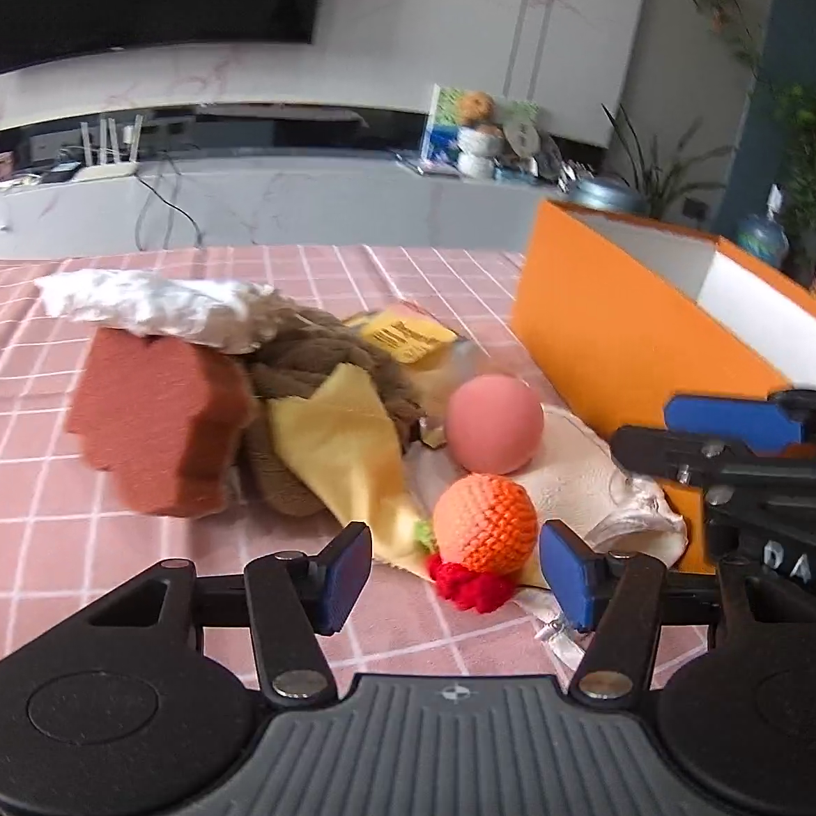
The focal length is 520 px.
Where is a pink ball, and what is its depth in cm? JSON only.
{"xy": [493, 432], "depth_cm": 25.0}
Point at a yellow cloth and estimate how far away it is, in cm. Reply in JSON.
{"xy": [341, 445], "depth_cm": 22.1}
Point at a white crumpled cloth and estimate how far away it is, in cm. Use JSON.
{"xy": [166, 302], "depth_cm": 17.8}
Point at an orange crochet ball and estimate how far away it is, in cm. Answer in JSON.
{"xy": [486, 523], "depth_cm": 18.4}
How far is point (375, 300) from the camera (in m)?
0.432
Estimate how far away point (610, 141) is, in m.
1.772
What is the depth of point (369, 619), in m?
0.196
